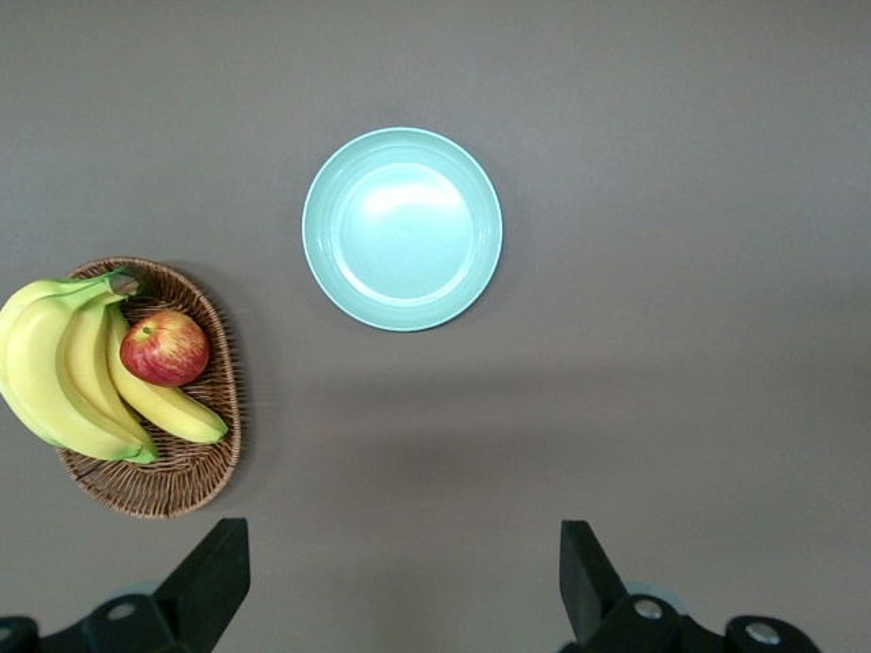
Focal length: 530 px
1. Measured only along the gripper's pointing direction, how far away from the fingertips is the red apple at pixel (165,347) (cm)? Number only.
33.0
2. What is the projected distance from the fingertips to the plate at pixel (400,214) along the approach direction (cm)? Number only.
38.5
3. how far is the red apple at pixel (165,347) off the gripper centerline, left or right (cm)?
24.8 left
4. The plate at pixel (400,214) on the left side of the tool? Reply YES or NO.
YES
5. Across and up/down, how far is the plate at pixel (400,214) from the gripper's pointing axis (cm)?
3.0 left, 14.9 up
